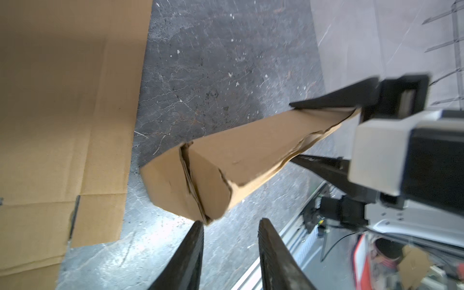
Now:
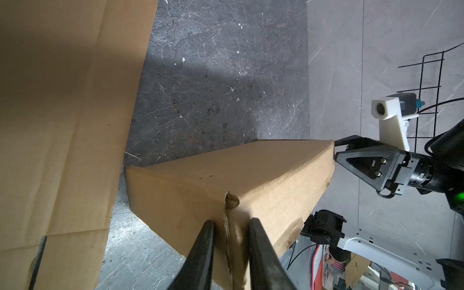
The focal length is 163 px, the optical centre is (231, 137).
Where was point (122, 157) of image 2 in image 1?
[132, 135]
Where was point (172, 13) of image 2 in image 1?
[164, 14]
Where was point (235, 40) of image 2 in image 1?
[228, 30]
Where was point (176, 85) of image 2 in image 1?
[174, 73]
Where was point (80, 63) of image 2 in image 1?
[93, 61]
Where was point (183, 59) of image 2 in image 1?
[178, 51]
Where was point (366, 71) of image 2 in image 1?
[385, 37]
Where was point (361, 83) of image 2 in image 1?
[381, 51]
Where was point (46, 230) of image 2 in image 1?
[79, 190]
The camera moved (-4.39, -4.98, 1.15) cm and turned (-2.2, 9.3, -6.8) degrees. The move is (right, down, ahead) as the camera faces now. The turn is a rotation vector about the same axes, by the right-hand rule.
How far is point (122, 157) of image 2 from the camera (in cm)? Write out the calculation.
Same point in image 1: (132, 135)
Lens distortion: small
Without the rotation = (132, 135) rotated by (2.2, -9.3, 6.8) degrees = (93, 113)
Disparity in y = 113 − 157 = -44 px
Pixels from centre = 113 − 137 = -24 px
Depth = (focal length × move down − pixels from centre × move ahead) / disparity = (163 × (-4.98) − (-24) × 1.15) / (-44) = (-811.74 − (-27.6)) / (-44) = -784.14 / (-44) = 17.8 cm
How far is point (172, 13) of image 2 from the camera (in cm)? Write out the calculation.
Same point in image 1: (164, 14)
Lens distortion: small, but non-square pixels can throw off triangulation
Estimated depth ≈ 22.4 cm
